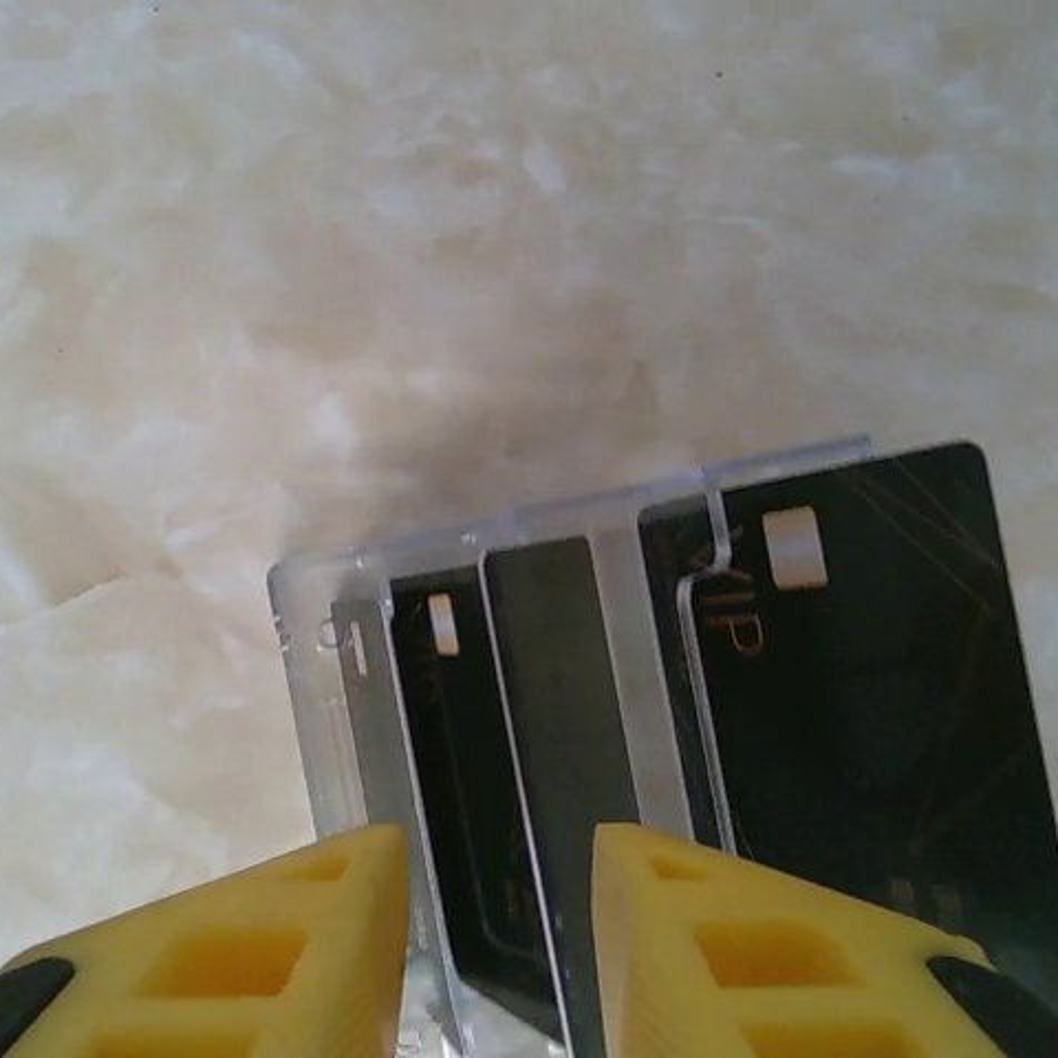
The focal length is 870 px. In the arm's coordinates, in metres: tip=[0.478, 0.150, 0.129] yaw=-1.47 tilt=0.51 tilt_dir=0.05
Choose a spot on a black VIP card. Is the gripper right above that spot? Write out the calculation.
Black VIP card: at (856, 638)
Spot straight below the gripper: (489, 756)
Error right in the picture ≈ 0.050 m
Error up in the picture ≈ 0.023 m
Picture right, in the arm's axes = (cos(yaw), sin(yaw)) = (cos(-1.47), sin(-1.47)) = (0.101, -0.995)
Picture up, in the arm's axes = (-sin(yaw), cos(yaw)) = (0.995, 0.101)
Move = error right × picture right + error up × picture up = 0.050 × (0.101, -0.995) + 0.023 × (0.995, 0.101) = (0.028, -0.047) m
Goal = tip + move = (0.478, 0.150) + (0.028, -0.047) = (0.506, 0.103) m
Distance to move = √(0.028² + (-0.047)²) = 0.055 m
Lined up (within 0.02 m)? 0.055 ≥ 0.02, so no
